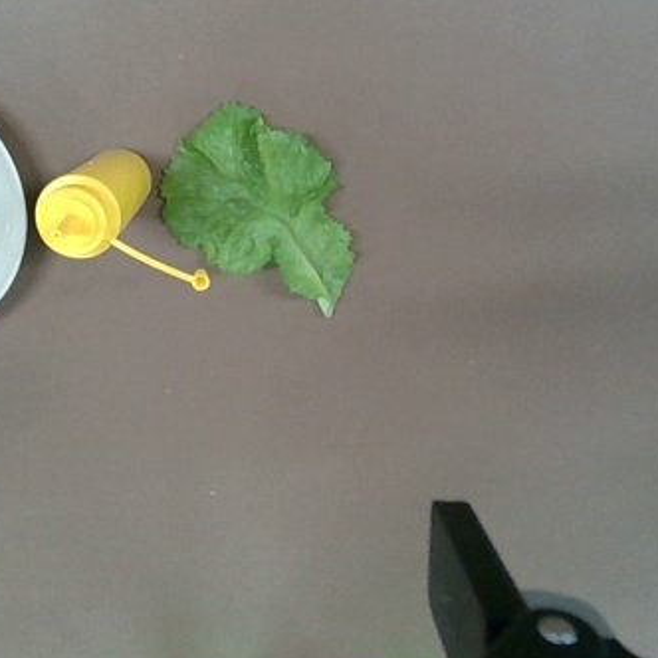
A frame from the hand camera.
Pick the green lettuce leaf as your reference: is the yellow squeeze bottle to the left or to the right in the frame?
=> left
Should the gripper move down or up in the image if it needs to close in on the green lettuce leaf?
=> up
